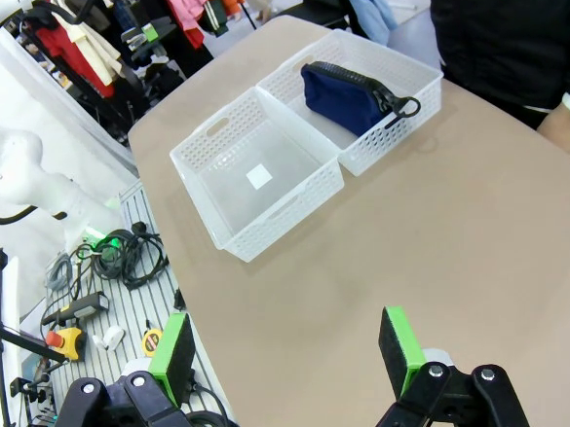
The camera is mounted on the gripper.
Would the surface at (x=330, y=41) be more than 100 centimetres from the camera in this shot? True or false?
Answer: False
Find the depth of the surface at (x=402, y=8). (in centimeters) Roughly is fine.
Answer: 228
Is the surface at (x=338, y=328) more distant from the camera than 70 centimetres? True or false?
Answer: False
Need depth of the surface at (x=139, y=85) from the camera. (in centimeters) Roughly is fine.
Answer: 276
